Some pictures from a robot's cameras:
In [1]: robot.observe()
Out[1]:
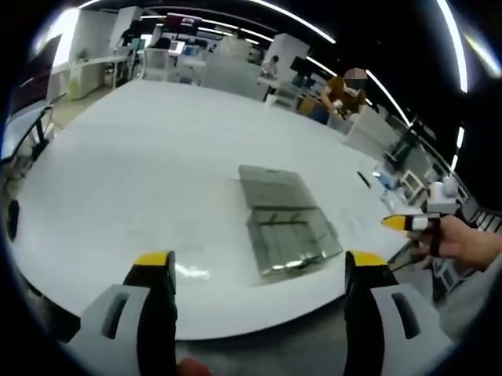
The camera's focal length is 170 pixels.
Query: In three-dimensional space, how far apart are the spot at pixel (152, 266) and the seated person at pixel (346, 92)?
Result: 1.842 m
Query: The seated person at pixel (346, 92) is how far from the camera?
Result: 1.333 m
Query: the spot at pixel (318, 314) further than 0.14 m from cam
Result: Yes
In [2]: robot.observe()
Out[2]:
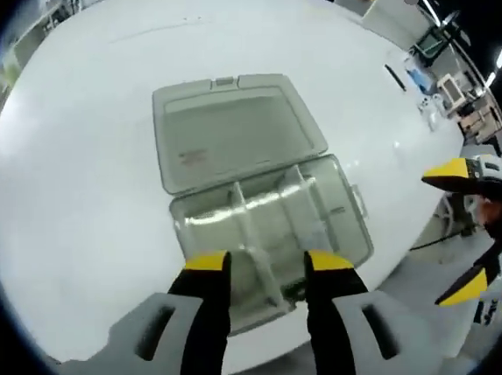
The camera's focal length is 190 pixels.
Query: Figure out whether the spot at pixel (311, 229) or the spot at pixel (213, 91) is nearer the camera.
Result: The spot at pixel (311, 229)
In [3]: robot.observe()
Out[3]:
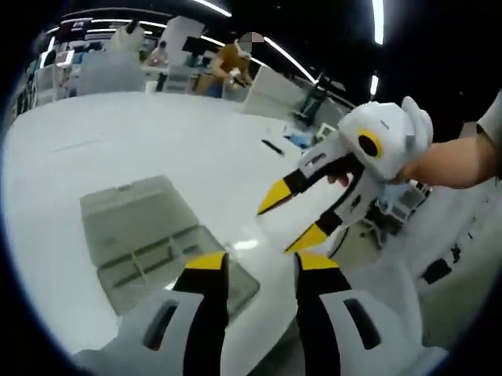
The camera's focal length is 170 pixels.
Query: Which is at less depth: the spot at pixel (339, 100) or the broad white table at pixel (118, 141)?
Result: The broad white table at pixel (118, 141)
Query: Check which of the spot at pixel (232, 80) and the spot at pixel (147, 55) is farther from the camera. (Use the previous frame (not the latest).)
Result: The spot at pixel (147, 55)
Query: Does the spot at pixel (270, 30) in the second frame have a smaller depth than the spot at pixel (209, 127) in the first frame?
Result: Yes
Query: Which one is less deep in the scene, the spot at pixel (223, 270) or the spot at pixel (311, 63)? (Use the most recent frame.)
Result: The spot at pixel (223, 270)
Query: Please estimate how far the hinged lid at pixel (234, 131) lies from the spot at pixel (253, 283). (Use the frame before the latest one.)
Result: 0.154 m
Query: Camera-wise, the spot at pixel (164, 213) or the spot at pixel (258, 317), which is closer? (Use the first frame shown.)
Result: The spot at pixel (258, 317)
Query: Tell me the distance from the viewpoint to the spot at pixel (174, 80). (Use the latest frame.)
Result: 2.196 m
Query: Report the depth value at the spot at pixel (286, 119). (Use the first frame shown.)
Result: 0.974 m
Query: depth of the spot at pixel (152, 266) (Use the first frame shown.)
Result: 0.075 m
